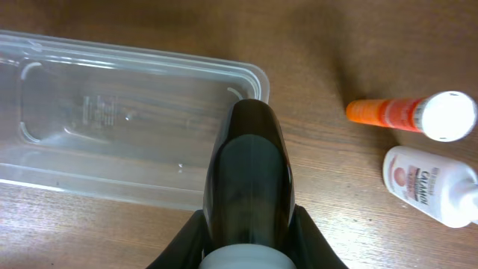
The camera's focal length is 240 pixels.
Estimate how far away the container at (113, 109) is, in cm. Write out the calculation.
Actual size ≈ 19.7 cm
Edge pixels: (116, 200), (136, 49)
Size in the image = √((136 − 116)² + (200 − 49)²) = 152 px
Distance from the camera = focal length × actual size ÷ size in the image = 240 × 19.7 ÷ 152 = 31.1 cm
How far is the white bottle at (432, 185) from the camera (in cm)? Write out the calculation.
Actual size ≈ 5.7 cm
Edge pixels: (425, 212), (440, 156)
Size in the image = √((440 − 425)² + (212 − 156)²) = 58 px
Distance from the camera = focal length × actual size ÷ size in the image = 240 × 5.7 ÷ 58 = 23.6 cm
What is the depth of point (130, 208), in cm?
32.1
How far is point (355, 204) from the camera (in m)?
0.31
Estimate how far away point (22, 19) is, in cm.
29.4
